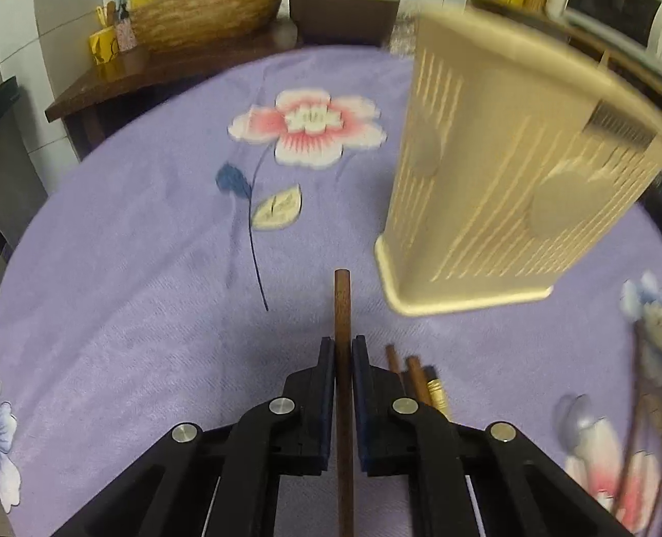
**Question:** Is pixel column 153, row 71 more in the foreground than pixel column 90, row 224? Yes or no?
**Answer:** no

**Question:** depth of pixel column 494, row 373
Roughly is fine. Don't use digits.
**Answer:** six inches

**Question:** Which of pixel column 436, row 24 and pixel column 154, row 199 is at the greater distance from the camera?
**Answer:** pixel column 154, row 199

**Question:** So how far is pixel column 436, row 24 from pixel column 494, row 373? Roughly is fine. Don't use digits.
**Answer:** seven inches

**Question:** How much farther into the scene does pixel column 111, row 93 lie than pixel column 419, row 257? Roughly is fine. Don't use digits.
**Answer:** thirteen inches

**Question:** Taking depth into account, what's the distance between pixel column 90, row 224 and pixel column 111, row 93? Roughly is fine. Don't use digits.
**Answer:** twenty inches

